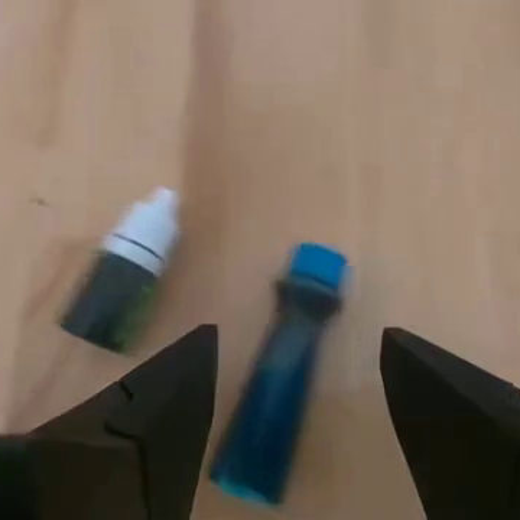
Working rightmost-first in the camera view, which should be grasped before the other, the blue bottle at (283, 379) or the white cap at (148, 226)?
[A] the blue bottle [B] the white cap
[A] the blue bottle
If the robot finishes with the white cap at (148, 226) and moves on to the blue bottle at (283, 379), is its sideways motion in the image to the right or left?
[A] left [B] right
[B] right
With y pointing up, when moving the mouse from the blue bottle at (283, 379) to the white cap at (148, 226), is the vertical offset negative or positive?
[A] negative [B] positive
[B] positive
